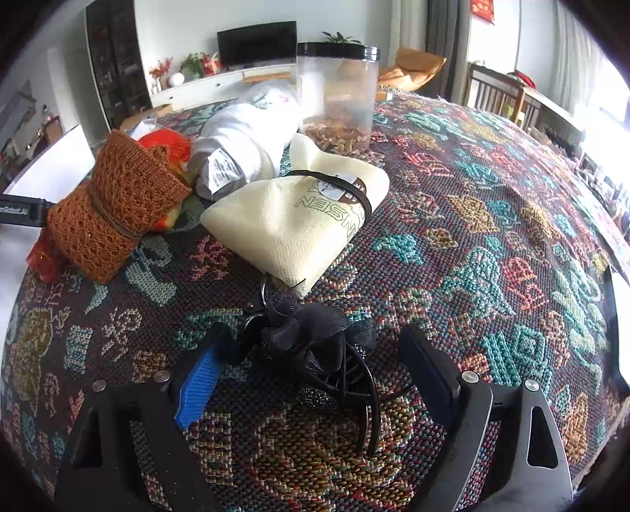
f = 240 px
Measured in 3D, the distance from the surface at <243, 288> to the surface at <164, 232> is 9.5 cm.
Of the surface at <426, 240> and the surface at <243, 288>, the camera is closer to the surface at <243, 288>.
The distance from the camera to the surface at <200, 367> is 7.5 cm.
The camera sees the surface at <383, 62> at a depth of 198.3 cm.
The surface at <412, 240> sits 15.3 cm from the camera.
